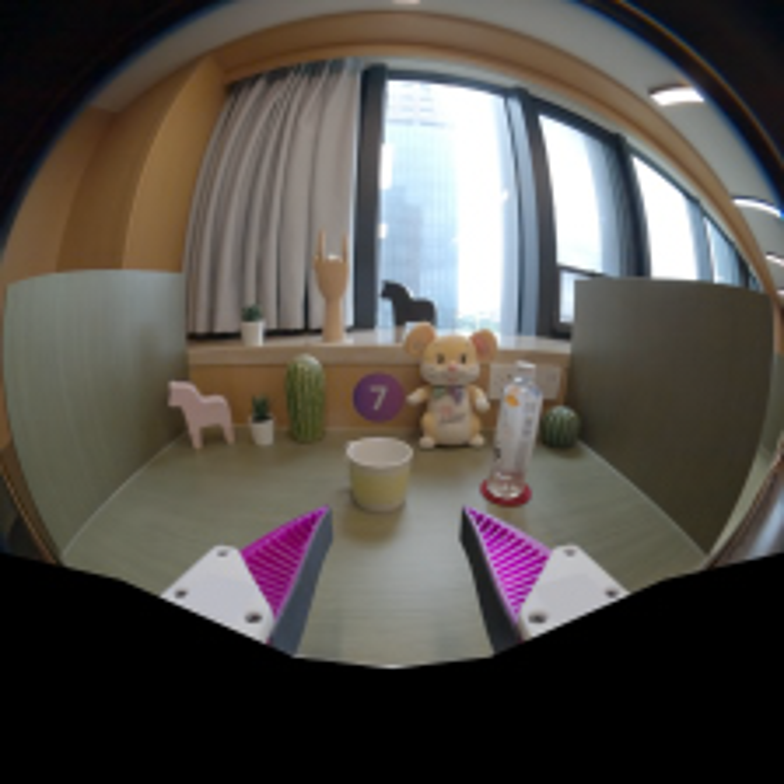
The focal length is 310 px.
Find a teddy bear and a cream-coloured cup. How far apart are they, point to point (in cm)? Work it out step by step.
Teddy bear: at (446, 362), depth ~ 59.8 cm
Cream-coloured cup: at (379, 470), depth ~ 39.9 cm
Offset in the image plane ~ 20.4 cm
Depth offset = 59.8 - 39.9 = 19.9 cm
Straight-line distance = sqrt(offset in the image plane**2 + depth offset**2) = sqrt(20.4**2 + 19.9**2) = 28.5 cm
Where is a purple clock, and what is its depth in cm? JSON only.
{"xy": [379, 397], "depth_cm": 70.6}
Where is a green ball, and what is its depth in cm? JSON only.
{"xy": [558, 428], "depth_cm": 60.4}
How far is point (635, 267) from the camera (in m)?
1.160
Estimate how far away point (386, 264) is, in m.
1.198
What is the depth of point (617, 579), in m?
0.242
